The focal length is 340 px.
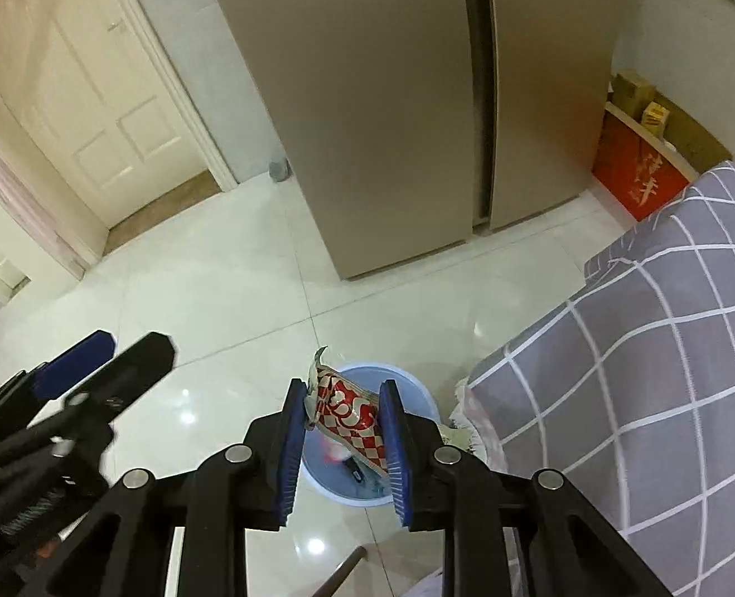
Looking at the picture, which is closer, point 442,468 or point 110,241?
point 442,468

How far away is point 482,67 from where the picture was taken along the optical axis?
1.881ft

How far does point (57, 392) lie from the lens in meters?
0.121

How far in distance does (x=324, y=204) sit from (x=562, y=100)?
670 mm

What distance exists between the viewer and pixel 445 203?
0.851m

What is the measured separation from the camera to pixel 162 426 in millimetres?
855

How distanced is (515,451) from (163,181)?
1868 mm

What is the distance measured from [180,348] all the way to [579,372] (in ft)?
3.676

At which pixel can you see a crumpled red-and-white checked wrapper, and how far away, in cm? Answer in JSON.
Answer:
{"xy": [351, 412], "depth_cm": 11.2}

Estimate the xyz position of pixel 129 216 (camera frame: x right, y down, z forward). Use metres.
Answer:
(-1.311, -0.469, 1.539)

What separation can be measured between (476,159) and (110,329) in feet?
4.707

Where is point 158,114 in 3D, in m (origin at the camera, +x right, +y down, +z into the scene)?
(-0.946, -0.862, 1.205)

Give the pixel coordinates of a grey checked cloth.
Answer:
(677, 351)

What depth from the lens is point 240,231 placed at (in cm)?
123.6

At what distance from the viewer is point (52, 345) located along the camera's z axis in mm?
1150

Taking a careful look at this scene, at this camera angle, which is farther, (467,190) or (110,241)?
(110,241)

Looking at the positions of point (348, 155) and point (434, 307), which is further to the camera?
point (434, 307)

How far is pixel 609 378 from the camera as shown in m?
0.101

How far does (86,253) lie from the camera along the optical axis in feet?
4.375
